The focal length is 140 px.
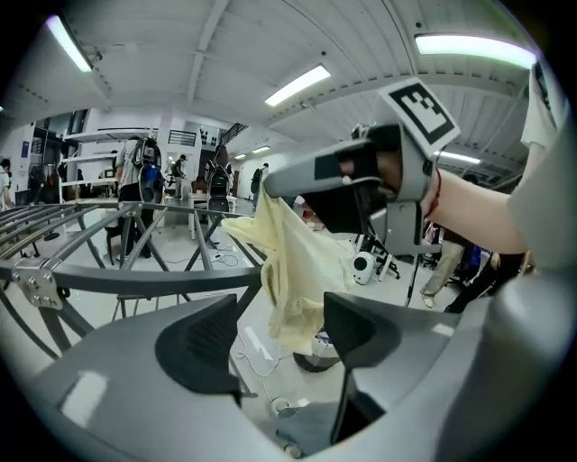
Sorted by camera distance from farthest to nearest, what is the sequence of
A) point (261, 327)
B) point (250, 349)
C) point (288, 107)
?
point (288, 107), point (261, 327), point (250, 349)

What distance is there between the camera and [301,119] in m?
2.838

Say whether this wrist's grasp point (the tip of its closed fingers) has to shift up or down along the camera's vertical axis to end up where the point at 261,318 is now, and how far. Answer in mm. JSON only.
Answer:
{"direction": "down", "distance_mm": 702}

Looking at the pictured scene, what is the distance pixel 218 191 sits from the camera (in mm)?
1828

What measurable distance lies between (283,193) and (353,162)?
0.238 feet

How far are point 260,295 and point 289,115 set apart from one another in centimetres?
336.3

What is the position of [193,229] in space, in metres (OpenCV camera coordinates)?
(-1.526, 0.046, 2.055)

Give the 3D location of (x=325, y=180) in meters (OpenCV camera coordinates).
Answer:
(0.037, -0.042, 0.115)

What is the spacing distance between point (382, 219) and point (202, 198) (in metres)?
2.452

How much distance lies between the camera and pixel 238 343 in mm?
737

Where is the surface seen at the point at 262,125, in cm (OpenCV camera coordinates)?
(-55.5, -267.9, 310.1)

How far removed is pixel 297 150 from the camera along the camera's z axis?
159.96 inches

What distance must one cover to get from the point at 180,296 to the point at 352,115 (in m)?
3.972

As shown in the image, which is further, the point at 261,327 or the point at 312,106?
the point at 312,106

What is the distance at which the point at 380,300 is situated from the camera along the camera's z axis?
131.3cm

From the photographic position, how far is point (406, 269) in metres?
2.124

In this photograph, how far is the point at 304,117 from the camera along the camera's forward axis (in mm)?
2726

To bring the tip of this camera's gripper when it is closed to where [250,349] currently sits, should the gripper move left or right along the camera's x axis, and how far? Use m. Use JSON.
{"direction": "left", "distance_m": 0.233}

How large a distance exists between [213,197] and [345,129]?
347.9cm

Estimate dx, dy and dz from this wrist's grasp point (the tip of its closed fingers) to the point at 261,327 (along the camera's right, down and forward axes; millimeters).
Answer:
(-178, 727, 803)

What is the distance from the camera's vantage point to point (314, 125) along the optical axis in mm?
3050

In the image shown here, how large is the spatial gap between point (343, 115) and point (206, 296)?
3.828 metres

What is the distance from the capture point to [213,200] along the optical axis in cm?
180.0

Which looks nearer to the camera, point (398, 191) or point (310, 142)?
point (398, 191)

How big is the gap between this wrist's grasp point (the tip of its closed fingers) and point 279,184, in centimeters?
9.7

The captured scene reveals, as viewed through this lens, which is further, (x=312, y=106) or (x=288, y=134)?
(x=288, y=134)

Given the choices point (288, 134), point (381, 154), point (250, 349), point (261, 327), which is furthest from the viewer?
point (288, 134)
